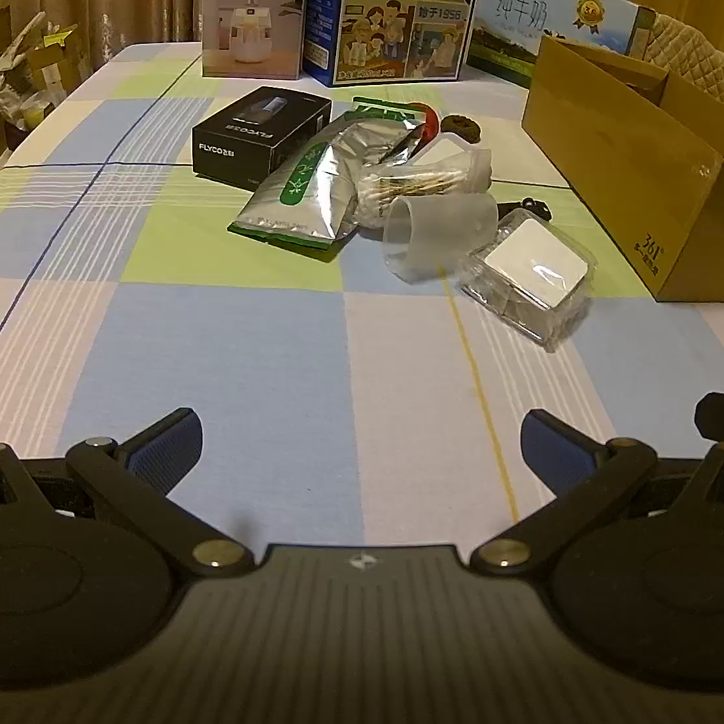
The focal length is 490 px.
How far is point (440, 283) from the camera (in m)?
0.322
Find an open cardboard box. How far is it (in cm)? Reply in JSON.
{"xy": [677, 175], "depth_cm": 30.1}
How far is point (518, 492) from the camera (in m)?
0.210
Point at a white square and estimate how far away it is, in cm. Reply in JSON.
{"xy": [530, 276], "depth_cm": 28.9}
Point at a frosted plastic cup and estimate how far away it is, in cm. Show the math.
Location: (438, 231)
Opposite edges: (382, 242), (496, 233)
Span in the image = √((496 - 382)² + (242 - 233)²) = 114 px
Actual span ≈ 7.6 cm
Distance from the camera = focal length · actual span / span in the image = 490 · 7.6 / 114 = 32.7 cm
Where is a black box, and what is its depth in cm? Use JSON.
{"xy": [258, 133], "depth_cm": 37.6}
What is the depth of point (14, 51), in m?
0.842
